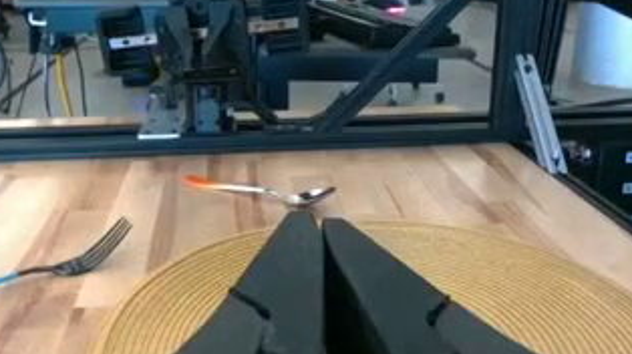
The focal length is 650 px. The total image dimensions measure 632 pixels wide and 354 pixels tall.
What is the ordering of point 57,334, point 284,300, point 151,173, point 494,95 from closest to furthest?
point 284,300, point 57,334, point 151,173, point 494,95

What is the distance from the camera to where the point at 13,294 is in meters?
0.463

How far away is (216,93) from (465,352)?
0.722 m

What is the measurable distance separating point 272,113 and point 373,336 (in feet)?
2.477

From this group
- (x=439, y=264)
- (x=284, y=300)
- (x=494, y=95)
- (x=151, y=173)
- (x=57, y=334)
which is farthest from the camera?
(x=494, y=95)

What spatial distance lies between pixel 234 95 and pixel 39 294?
375 millimetres

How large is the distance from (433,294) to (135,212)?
0.575 m

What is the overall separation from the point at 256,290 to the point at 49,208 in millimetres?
601

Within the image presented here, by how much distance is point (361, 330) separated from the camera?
0.260ft

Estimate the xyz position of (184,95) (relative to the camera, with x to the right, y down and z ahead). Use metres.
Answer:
(-0.166, -0.102, 0.800)

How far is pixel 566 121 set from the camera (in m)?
0.886

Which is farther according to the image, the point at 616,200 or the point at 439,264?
the point at 616,200

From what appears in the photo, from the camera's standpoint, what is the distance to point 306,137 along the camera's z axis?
0.811 meters

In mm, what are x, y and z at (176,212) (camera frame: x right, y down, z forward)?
(-136, 33, 623)

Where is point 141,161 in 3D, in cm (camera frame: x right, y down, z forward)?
(-20.4, -1.8, 74.7)

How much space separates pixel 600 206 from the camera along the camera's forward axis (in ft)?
2.162

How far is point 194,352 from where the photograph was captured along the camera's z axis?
6.4 centimetres

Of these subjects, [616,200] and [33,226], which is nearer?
[33,226]

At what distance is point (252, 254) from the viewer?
1.676 ft

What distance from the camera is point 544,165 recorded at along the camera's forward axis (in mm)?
770

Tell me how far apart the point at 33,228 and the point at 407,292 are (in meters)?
0.573

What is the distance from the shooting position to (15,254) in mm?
529

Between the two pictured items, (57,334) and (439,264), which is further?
(439,264)
